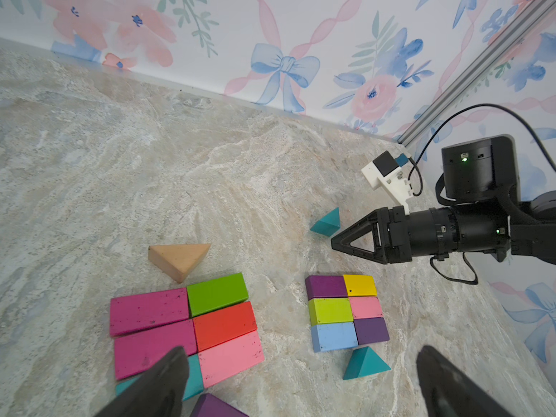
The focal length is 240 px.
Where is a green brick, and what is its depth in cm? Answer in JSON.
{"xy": [220, 293], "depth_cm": 25.5}
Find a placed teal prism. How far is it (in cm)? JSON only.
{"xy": [365, 364], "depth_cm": 28.6}
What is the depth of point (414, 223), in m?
0.308
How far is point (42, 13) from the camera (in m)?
0.296
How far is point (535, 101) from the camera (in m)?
0.563
